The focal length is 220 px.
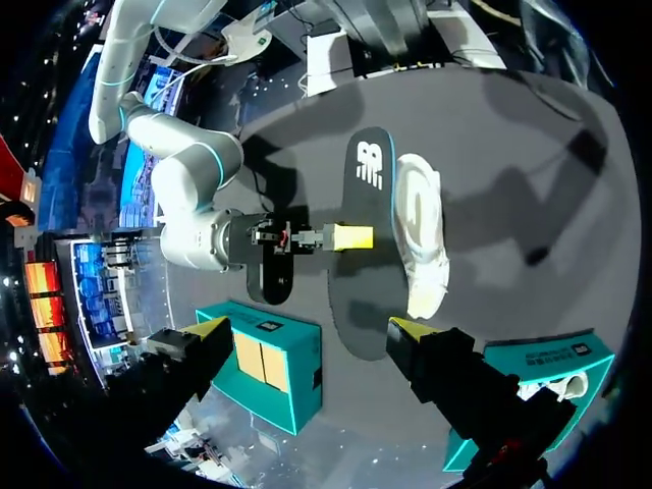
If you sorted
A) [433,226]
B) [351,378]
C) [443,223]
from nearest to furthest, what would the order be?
1. [433,226]
2. [443,223]
3. [351,378]

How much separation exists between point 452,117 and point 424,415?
0.695 meters

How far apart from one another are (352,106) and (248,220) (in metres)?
0.390

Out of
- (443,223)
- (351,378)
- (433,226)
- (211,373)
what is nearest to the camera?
(211,373)

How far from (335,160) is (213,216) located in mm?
308

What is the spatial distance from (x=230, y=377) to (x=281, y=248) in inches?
27.39

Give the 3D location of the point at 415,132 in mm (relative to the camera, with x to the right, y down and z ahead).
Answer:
(199, -230, 373)

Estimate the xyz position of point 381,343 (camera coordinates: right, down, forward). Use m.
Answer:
(0.067, 0.106, 0.206)

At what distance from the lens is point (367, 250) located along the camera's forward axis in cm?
21.9

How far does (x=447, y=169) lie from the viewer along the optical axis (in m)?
0.347

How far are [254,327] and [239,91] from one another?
2405 millimetres

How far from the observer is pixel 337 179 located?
18.53 inches

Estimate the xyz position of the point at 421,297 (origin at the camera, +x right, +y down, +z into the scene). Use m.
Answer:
(0.176, 0.093, 0.334)

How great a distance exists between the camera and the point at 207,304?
2.567 ft

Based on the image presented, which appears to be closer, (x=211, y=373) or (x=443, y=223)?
(x=211, y=373)

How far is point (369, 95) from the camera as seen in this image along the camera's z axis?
414mm

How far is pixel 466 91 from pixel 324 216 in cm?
45.3

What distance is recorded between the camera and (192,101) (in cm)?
244.2

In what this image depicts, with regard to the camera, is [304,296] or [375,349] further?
[304,296]

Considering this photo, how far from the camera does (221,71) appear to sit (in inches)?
80.71

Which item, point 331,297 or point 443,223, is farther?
point 443,223

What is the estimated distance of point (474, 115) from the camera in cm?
29.8

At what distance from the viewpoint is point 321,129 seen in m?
0.486
